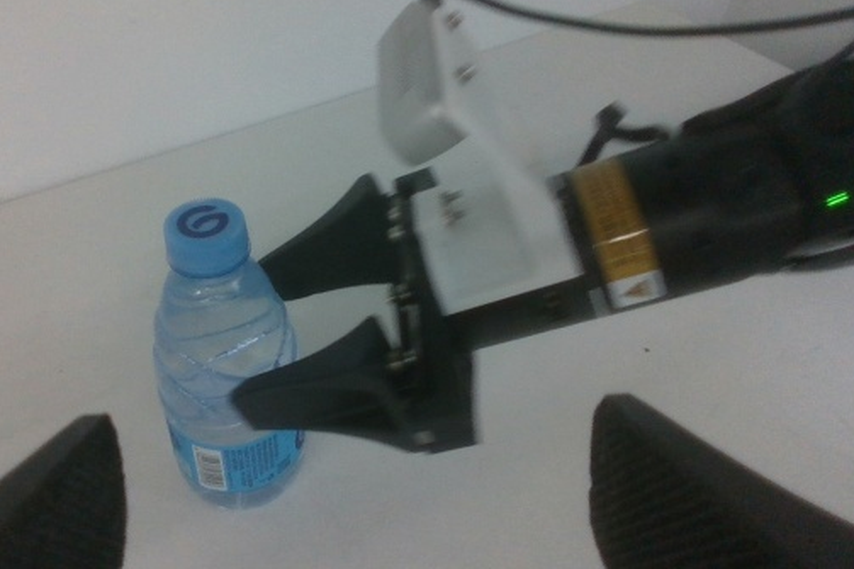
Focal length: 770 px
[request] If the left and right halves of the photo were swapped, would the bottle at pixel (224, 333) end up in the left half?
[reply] No.
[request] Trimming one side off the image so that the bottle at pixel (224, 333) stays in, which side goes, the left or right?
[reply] Right.
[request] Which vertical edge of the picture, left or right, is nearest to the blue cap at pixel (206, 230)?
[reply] Left.
